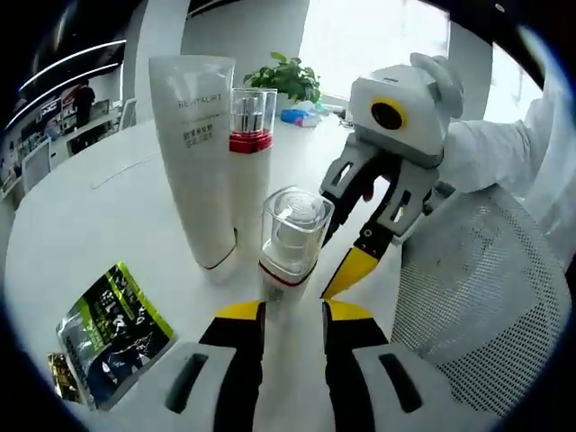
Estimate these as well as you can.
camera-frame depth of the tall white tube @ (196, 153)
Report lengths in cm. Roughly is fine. 9
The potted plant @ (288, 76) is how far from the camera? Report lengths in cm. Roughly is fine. 73
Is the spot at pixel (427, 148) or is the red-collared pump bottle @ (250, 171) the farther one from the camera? red-collared pump bottle @ (250, 171)
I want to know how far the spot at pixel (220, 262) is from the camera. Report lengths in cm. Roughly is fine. 15
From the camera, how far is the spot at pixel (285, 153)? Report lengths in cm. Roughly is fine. 46
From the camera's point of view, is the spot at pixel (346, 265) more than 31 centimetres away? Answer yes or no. no
